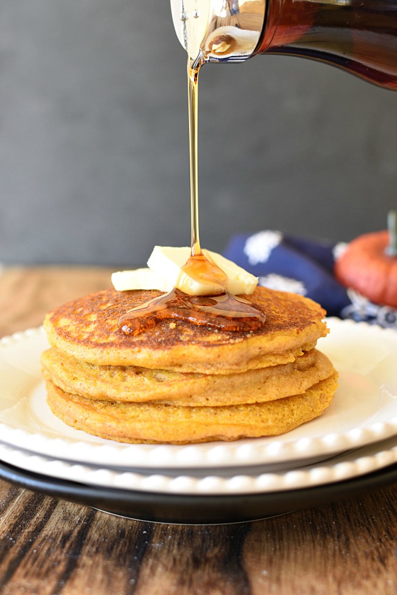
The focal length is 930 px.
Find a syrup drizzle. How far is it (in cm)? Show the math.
Pixel: (196, 265)
Edge pixels: (196, 324), (199, 55)
Span in pixels = sqrt((199 - 196)**2 + (324 - 55)**2) = 269 px
Physical span ~ 11.1 cm
Distance = focal length * physical span / span in pixels = 930 * 11.1 / 269 = 38.4 cm
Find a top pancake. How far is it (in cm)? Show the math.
Pixel: (185, 338)
Edge pixels: (46, 331), (324, 333)
Span in pixels = sqrt((324 - 46)**2 + (333 - 331)**2) = 278 px
Physical span ~ 11.2 cm
Distance = focal length * physical span / span in pixels = 930 * 11.2 / 278 = 37.5 cm
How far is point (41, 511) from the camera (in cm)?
36.8
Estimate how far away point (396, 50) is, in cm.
40.2
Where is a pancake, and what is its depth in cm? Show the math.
Pixel: (185, 384)
Edge pixels: (44, 374), (324, 379)
Span in pixels = sqrt((324 - 44)**2 + (379 - 374)**2) = 280 px
Physical span ~ 11.2 cm
Distance = focal length * physical span / span in pixels = 930 * 11.2 / 280 = 37.2 cm
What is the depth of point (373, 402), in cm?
40.5
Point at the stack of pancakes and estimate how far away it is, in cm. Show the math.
Pixel: (185, 372)
Edge pixels: (44, 370), (334, 372)
Span in pixels = sqrt((334 - 44)**2 + (372 - 370)**2) = 290 px
Physical span ~ 11.6 cm
Distance = focal length * physical span / span in pixels = 930 * 11.6 / 290 = 37.2 cm
